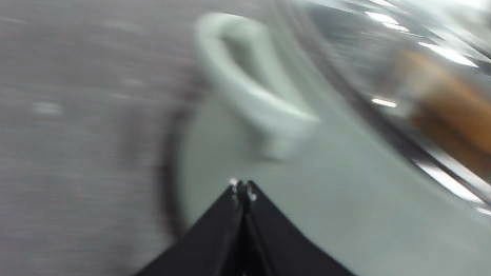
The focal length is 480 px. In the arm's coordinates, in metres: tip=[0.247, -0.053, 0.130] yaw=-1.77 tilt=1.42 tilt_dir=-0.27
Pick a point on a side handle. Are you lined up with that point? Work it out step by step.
Side handle: at (252, 94)
Going straight down, the gripper lands: below the image
Error right in the image ≈ 0.003 m
Error up in the image ≈ 0.056 m
Image right, in the arm's axes = (cos(yaw), sin(yaw)) = (cos(-1.77), sin(-1.77)) = (-0.198, -0.980)
Image up, in the arm's axes = (-sin(yaw), cos(yaw)) = (0.980, -0.198)
Move = error right * image right + error up * image up = 0.003 * (-0.198, -0.980) + 0.056 * (0.980, -0.198) = (0.054, -0.014) m
Goal = tip + move = (0.247, -0.053) + (0.054, -0.014) = (0.301, -0.067) m
Distance to move = sqrt(0.054^2 + (-0.014)^2) = 0.056 m
Lined up (within 0.02 m)? 0.056 >= 0.02, so no
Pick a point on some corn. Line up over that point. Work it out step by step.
Corn: at (463, 105)
Going straight down, the gripper lands: below the image
Error right in the image ≈ 0.104 m
Error up in the image ≈ 0.092 m
Image right, in the arm's axes = (cos(yaw), sin(yaw)) = (cos(-1.77), sin(-1.77)) = (-0.198, -0.980)
Image up, in the arm's axes = (-sin(yaw), cos(yaw)) = (0.980, -0.198)
Move = error right * image right + error up * image up = 0.104 * (-0.198, -0.980) + 0.092 * (0.980, -0.198) = (0.070, -0.120) m
Goal = tip + move = (0.247, -0.053) + (0.070, -0.120) = (0.317, -0.173) m
Distance to move = sqrt(0.070^2 + (-0.120)^2) = 0.139 m
Lined up before the move (within 0.02 m)? 0.139 >= 0.02, so no
